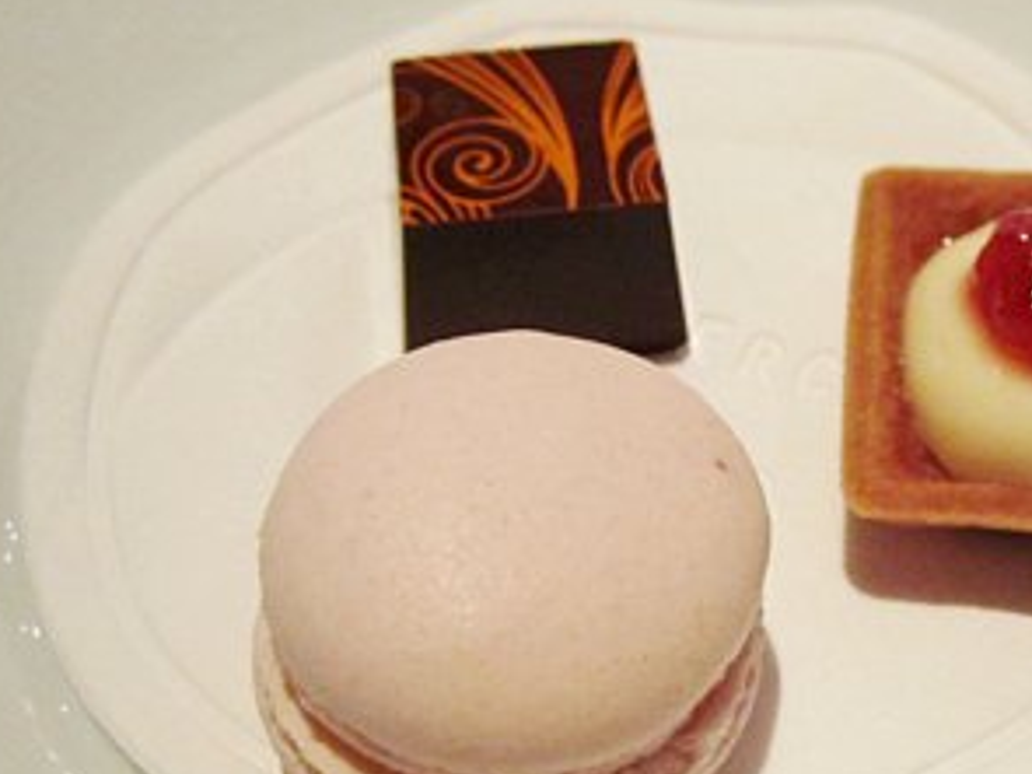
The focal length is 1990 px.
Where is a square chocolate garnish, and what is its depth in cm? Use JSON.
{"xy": [533, 197], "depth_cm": 18.2}
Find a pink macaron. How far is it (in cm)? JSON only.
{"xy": [509, 600], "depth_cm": 13.1}
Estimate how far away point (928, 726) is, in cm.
15.3
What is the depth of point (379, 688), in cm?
13.2
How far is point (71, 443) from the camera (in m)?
0.16
